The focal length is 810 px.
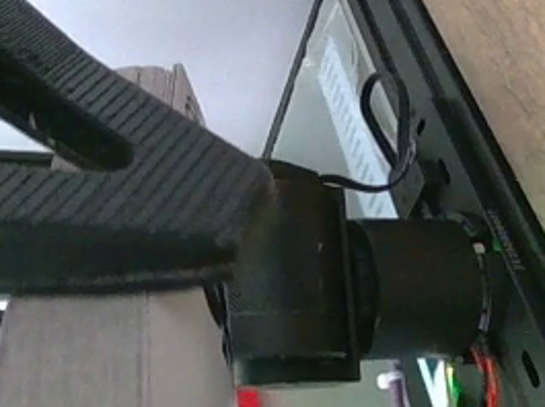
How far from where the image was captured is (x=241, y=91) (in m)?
0.673

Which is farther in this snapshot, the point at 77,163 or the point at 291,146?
the point at 291,146

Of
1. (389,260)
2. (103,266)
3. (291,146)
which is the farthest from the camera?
(291,146)

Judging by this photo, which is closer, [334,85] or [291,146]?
[334,85]

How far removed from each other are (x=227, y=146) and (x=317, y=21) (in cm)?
53.0

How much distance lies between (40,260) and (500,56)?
12.66 inches

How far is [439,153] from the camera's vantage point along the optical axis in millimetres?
402

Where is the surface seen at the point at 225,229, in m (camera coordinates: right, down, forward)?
(-0.005, 0.002, 0.081)

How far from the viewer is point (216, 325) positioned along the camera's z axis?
9.0 cm

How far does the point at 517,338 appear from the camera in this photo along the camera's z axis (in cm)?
33.4

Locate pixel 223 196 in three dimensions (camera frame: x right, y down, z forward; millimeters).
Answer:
(-5, -1, 84)

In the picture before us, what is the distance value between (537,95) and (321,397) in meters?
0.311

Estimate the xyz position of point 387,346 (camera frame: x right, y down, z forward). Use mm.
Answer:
(48, 59, 339)

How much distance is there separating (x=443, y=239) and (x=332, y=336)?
0.242 ft

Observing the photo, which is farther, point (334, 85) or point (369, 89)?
point (334, 85)

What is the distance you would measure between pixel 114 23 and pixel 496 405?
0.393 metres

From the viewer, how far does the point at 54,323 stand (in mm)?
79

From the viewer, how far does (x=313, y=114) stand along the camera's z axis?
2.003ft

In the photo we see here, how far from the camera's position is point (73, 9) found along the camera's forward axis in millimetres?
577

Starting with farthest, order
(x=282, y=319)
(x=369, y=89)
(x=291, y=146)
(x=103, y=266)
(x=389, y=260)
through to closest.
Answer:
(x=291, y=146) > (x=369, y=89) > (x=389, y=260) > (x=282, y=319) > (x=103, y=266)

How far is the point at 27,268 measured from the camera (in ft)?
0.263

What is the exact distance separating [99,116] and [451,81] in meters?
0.340

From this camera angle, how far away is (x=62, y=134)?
0.317ft
